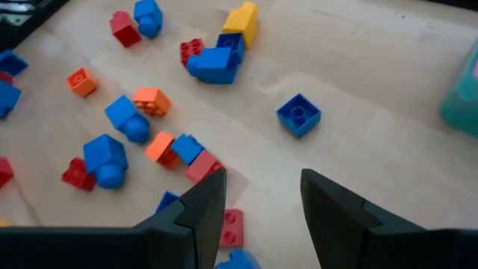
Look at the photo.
Direction to move the gripper sideways, away from the red single-stud brick @ 231,240: right.
To line up with the red block @ 123,30, the gripper should sidestep left.
Distance to the camera of the red single-stud brick @ 231,240, compared with the red block @ 123,30: closer.
Gripper direction (vertical, image) to get closer to the red single-stud brick @ 231,240: down.
the on-screen vertical direction for getting the red single-stud brick @ 231,240 to the red block @ 123,30 is up
